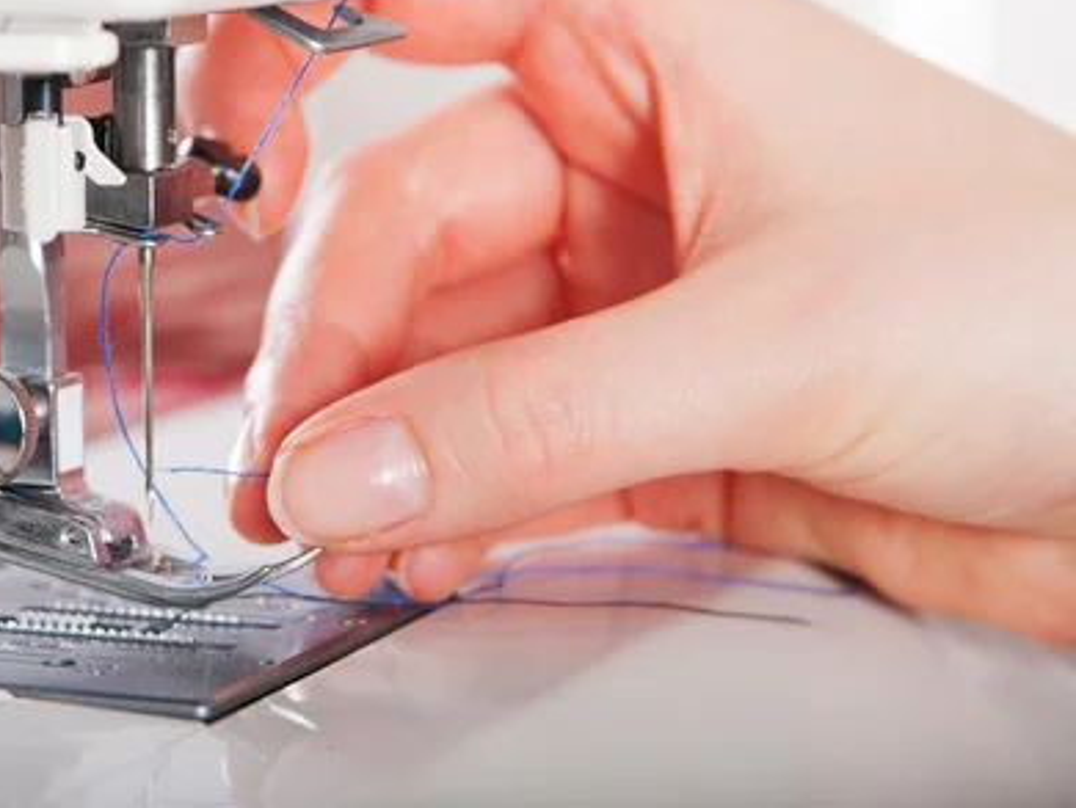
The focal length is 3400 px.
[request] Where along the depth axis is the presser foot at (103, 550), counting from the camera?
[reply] 352 mm.
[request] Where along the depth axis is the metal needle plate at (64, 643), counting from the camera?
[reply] 365 mm.
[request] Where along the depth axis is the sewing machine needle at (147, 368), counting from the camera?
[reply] 351 mm.
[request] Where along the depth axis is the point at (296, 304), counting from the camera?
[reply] 424 mm.
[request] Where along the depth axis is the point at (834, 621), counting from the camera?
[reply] 391 mm.
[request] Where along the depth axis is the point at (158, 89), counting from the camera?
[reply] 339 mm.
